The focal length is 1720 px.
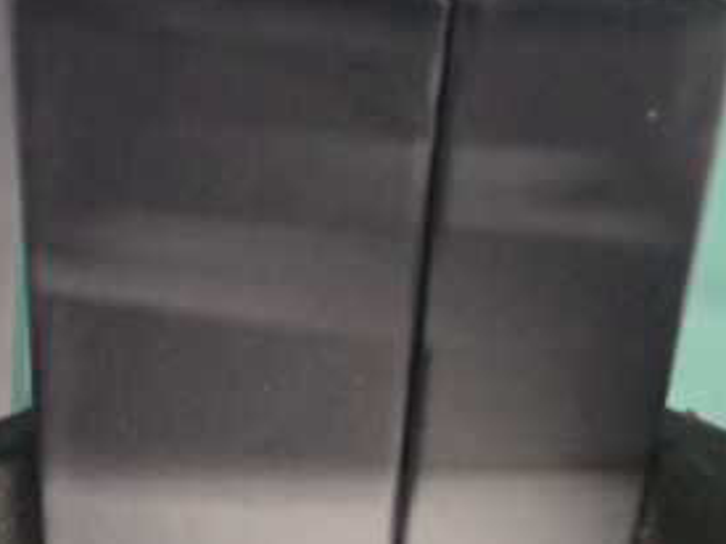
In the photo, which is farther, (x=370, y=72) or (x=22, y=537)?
(x=22, y=537)

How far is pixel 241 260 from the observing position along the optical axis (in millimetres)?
119

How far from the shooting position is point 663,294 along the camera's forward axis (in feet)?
0.405

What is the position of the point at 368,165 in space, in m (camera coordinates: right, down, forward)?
(0.000, -0.007, 0.115)

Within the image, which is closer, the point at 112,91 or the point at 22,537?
the point at 112,91

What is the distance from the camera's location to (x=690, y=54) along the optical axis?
0.367 feet

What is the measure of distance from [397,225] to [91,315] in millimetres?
23

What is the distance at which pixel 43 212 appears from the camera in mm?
115

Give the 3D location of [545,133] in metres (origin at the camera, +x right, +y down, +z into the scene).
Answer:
(0.012, -0.009, 0.114)

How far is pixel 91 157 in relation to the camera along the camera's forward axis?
0.370 ft

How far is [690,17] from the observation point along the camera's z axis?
0.110m

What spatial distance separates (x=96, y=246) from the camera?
0.117 metres

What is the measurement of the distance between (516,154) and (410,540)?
0.037 m

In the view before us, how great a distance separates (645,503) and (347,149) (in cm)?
4.1

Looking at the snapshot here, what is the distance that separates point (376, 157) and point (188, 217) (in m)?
0.013

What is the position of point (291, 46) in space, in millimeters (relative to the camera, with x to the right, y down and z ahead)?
(-4, -14, 109)

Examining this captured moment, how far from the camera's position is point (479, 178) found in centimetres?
11.6

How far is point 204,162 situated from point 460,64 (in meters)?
0.018

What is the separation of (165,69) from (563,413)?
4.2 centimetres

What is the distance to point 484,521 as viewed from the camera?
136mm
